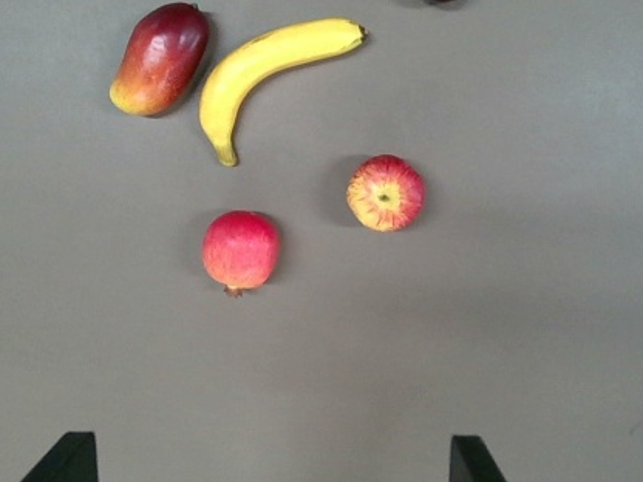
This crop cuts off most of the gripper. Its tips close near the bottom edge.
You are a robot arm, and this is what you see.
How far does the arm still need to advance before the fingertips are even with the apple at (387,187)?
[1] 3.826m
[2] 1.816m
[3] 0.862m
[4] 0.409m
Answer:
4
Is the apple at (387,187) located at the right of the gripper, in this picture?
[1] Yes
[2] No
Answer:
1
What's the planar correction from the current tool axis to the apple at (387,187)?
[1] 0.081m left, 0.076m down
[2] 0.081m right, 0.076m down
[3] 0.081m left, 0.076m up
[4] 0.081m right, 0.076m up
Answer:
4
